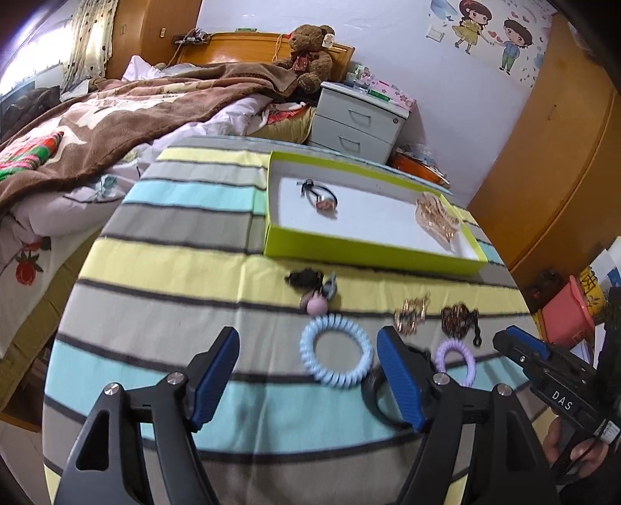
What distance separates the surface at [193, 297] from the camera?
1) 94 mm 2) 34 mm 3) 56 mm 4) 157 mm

4)

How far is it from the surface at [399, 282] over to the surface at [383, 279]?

18 mm

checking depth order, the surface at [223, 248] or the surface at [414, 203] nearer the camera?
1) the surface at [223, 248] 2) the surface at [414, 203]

1)

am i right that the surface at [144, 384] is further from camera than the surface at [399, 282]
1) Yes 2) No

2)

